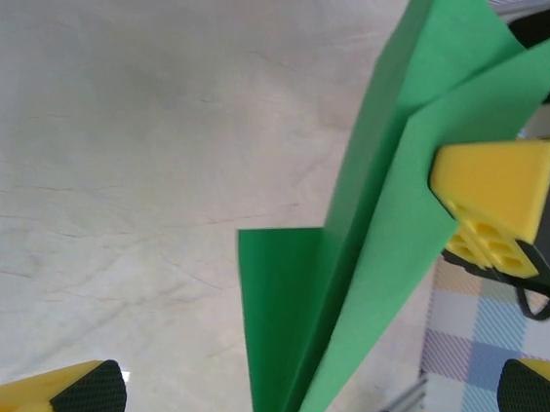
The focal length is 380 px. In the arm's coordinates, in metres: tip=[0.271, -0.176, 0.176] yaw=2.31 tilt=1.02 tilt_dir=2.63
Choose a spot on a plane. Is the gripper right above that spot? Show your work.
Plane: at (370, 253)
Where the gripper would land: (23, 279)
Offset right in the picture: about 0.039 m
Offset up in the picture: about 0.023 m
Picture right, in the arm's axes = (cos(yaw), sin(yaw)) = (cos(2.31), sin(2.31)) = (-0.674, 0.739)
Picture up, in the arm's axes = (-sin(yaw), cos(yaw)) = (-0.739, -0.674)
Move = offset right * picture right + offset up * picture up = 0.039 * (-0.674, 0.739) + 0.023 * (-0.739, -0.674) = (-0.043, 0.013) m
Goal = tip + move = (0.271, -0.176) + (-0.043, 0.013) = (0.228, -0.163) m
Distance to move = sqrt((-0.043)^2 + 0.013^2) = 0.045 m
Lined up (within 0.02 m)? 0.045 >= 0.02, so no
